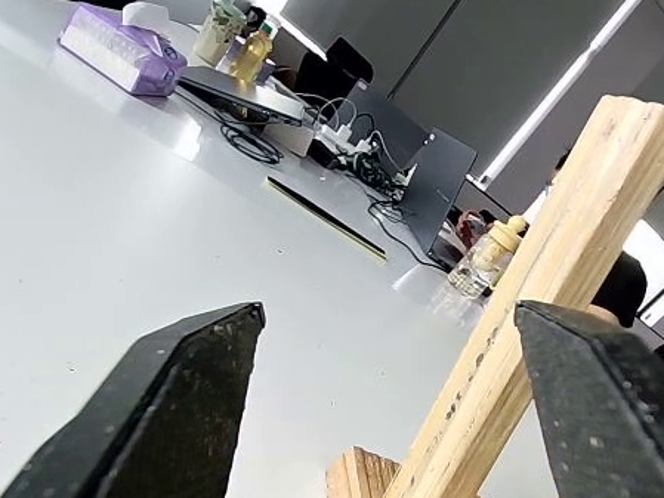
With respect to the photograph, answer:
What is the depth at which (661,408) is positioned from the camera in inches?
2.05

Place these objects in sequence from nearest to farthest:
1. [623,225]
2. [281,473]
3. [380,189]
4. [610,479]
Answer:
[610,479]
[623,225]
[281,473]
[380,189]

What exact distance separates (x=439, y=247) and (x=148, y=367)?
106.2 centimetres

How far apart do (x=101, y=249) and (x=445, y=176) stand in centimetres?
80.2

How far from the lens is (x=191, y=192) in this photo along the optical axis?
0.454m

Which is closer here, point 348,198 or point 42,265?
point 42,265

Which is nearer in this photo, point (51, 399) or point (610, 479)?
point (610, 479)

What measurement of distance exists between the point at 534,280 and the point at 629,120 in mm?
67

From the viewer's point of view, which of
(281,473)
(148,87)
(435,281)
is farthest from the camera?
(435,281)

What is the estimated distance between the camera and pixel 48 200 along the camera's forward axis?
30.3 cm

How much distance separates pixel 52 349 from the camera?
8.27 inches

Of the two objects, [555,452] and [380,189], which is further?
[380,189]

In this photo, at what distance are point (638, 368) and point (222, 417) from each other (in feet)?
0.225

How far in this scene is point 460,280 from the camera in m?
0.855

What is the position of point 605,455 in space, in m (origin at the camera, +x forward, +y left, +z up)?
(0.058, -0.039, -0.029)

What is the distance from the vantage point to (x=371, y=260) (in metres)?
0.660

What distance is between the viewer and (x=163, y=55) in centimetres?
62.1

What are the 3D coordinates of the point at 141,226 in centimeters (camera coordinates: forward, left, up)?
(34.4, 13.7, 1.5)

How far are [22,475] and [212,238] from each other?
35.4 centimetres

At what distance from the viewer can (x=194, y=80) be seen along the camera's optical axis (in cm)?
80.5

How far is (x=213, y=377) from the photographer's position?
0.079m

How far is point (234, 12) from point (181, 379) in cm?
124.4

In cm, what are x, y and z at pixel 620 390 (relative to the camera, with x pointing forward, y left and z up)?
(5.6, -3.9, -1.9)
